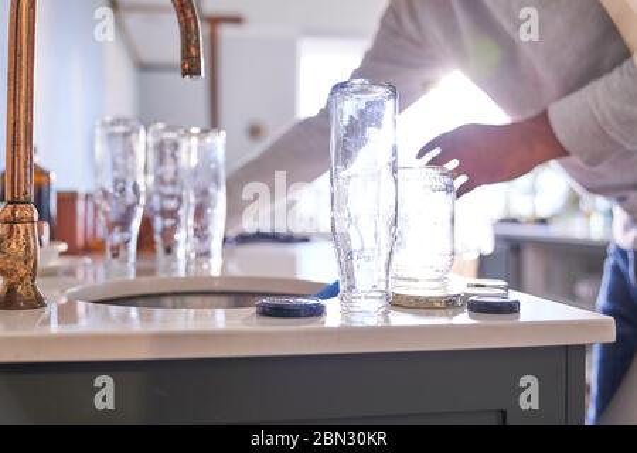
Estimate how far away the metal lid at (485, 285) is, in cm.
66.8
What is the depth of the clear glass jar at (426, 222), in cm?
62.6
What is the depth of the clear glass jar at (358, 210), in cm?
56.0
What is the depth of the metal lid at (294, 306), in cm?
51.2
